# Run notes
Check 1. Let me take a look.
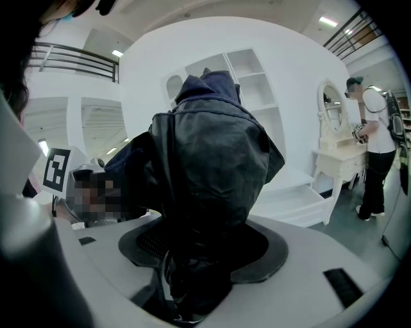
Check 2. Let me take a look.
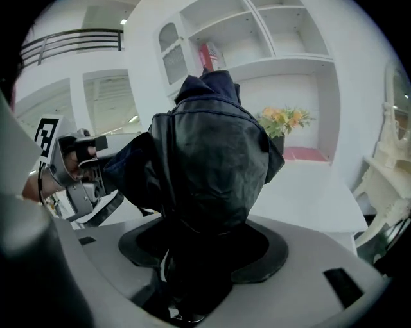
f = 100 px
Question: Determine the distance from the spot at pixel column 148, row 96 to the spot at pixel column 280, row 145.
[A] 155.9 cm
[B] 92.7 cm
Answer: [A] 155.9 cm

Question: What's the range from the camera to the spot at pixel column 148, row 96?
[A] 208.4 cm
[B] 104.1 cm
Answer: [B] 104.1 cm

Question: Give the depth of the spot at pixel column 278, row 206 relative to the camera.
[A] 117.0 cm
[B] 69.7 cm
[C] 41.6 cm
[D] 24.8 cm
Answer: [D] 24.8 cm

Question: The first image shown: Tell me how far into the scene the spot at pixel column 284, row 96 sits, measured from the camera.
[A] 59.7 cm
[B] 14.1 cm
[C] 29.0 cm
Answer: [A] 59.7 cm

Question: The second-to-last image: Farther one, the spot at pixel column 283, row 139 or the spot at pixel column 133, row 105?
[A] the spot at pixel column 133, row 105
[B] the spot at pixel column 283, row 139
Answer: [A] the spot at pixel column 133, row 105

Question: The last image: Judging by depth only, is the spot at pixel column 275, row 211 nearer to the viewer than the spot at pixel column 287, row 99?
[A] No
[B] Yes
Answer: [B] Yes

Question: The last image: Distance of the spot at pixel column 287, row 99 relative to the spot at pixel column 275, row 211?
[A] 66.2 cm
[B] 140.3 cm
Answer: [A] 66.2 cm

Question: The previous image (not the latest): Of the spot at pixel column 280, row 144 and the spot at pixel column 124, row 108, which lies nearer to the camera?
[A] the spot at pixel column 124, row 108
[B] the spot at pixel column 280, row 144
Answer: [B] the spot at pixel column 280, row 144

